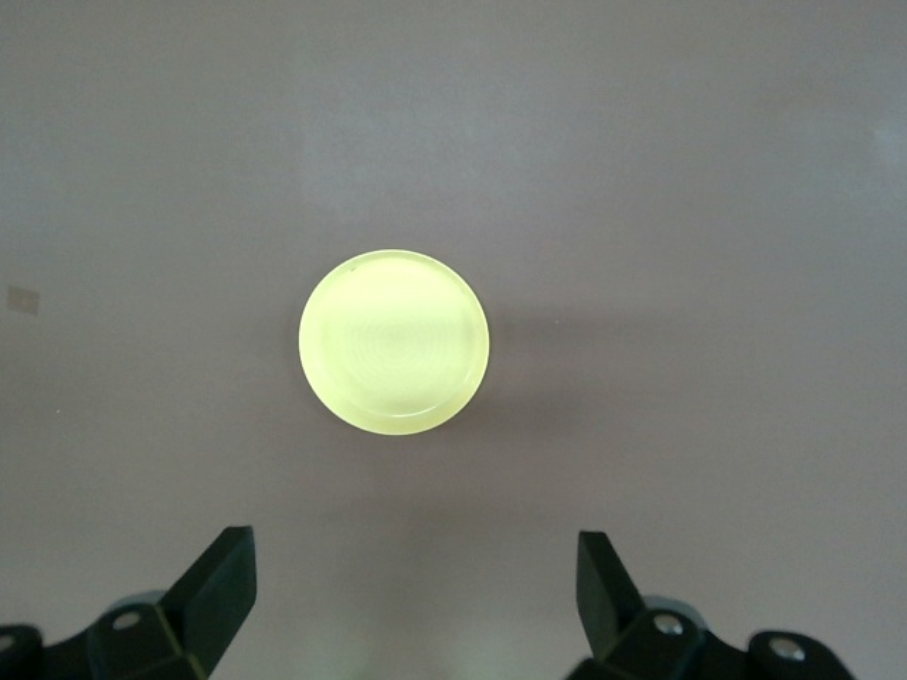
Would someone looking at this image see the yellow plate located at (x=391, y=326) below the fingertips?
No.

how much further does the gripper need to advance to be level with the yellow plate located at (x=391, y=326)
Around 39.2 cm.

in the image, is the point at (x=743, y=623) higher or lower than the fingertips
Lower.

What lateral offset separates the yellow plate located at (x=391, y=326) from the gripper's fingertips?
5.1 cm to the left.

